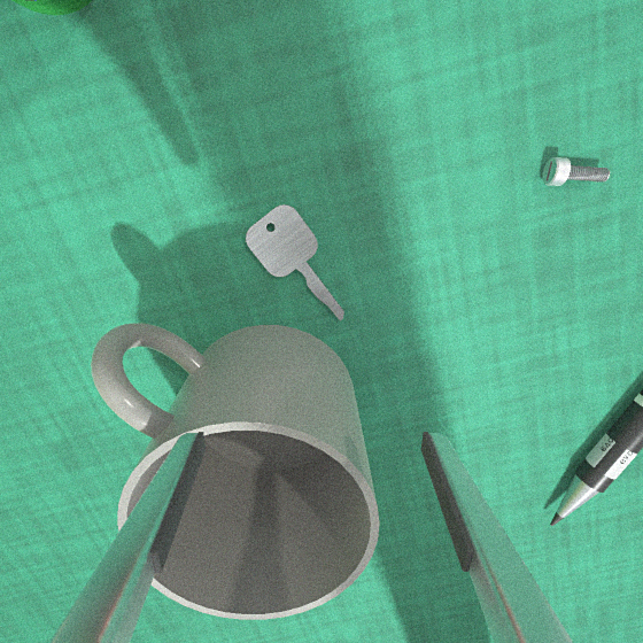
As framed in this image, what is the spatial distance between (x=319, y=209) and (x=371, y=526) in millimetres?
130

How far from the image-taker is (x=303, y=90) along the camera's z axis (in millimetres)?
168

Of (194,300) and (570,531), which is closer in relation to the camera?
(194,300)

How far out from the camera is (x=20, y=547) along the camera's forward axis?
0.820 ft

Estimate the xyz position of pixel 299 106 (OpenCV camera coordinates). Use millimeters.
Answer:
(-9, -89, 170)

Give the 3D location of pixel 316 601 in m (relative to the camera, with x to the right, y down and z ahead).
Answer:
(-0.002, 0.105, 0.154)

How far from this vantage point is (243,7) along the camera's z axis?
15.7 centimetres

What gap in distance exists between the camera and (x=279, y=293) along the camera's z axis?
0.198 meters

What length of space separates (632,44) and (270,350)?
0.193 meters

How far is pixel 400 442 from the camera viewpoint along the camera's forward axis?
231 mm

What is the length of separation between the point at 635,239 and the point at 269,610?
22.8cm

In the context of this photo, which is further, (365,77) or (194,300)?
(194,300)

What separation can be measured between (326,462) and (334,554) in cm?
5.7

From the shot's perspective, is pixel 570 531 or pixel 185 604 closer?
pixel 185 604

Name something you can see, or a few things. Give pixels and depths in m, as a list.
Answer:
- mug [253, 486]: 0.217 m
- bolt [574, 172]: 0.174 m
- marker [605, 459]: 0.222 m
- key [289, 249]: 0.187 m

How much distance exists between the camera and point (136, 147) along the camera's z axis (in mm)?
174

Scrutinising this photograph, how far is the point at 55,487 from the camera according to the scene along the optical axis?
23.5 cm

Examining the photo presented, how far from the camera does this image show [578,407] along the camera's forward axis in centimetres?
22.6
